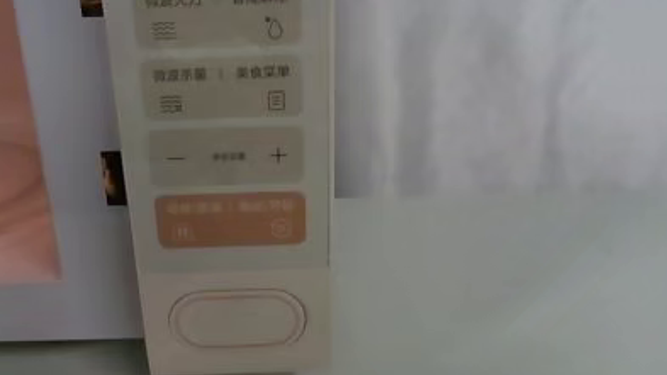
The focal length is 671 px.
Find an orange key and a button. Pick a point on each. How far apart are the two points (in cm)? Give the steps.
Orange key: pixel (233, 221), depth ≈ 26.1 cm
Button: pixel (238, 319), depth ≈ 27.9 cm
Difference across the image ≈ 4.1 cm
Depth difference = 27.9 - 26.1 = 1.8 cm
Distance = √(difference across the image² + depth difference²) = √(4.1² + 1.8²) = 4.5 cm
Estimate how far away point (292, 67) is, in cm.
23.9
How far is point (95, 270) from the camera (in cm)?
27.5
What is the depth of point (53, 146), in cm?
25.0
